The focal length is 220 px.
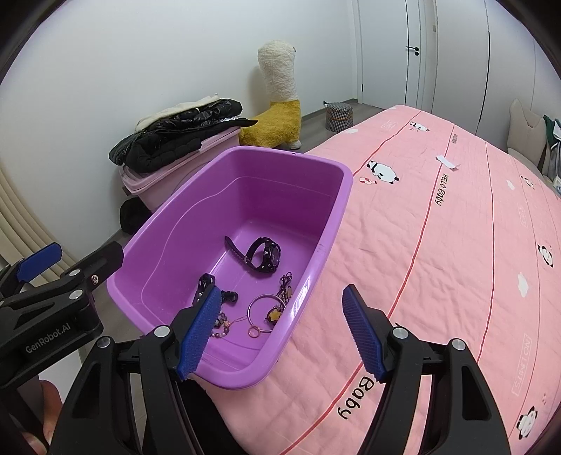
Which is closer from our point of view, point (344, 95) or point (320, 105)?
point (320, 105)

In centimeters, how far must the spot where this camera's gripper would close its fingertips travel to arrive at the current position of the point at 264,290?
28.2

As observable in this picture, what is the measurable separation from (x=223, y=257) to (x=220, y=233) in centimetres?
5.4

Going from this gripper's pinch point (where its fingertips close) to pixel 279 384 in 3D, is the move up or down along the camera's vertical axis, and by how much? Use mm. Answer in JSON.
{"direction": "down", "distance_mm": 200}

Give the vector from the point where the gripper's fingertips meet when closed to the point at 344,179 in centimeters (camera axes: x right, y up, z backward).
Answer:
(9.4, 12.7, -18.1)

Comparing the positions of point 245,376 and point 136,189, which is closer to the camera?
point 245,376

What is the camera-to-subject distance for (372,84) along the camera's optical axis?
2.165 metres

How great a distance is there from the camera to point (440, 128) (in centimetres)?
84.1

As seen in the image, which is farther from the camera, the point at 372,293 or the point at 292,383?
the point at 372,293

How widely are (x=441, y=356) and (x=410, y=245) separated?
1.429 feet

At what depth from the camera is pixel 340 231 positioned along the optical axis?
477 millimetres

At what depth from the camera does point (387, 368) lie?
0.061m

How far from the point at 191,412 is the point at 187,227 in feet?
1.066

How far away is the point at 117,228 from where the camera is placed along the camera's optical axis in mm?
1236

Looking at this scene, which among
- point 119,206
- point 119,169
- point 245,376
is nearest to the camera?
point 245,376

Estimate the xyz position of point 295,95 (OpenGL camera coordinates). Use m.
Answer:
(0.106, 1.110, -1.391)

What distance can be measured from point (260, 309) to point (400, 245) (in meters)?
0.334

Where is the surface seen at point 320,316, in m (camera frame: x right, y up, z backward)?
(0.069, -0.139, -0.365)

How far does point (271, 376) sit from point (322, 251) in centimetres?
23.2

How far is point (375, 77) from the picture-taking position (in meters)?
2.048

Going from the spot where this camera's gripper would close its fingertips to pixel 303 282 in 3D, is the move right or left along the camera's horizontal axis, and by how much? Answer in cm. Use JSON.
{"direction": "right", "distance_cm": 2.0}

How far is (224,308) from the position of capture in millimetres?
384

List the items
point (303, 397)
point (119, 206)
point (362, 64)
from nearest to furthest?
point (303, 397) → point (119, 206) → point (362, 64)

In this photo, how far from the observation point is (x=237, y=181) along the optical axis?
0.436 metres

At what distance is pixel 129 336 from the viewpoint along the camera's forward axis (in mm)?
816

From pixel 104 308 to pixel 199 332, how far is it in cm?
138.6

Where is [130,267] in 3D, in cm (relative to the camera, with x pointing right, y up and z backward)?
(-21.9, -4.1, -25.3)
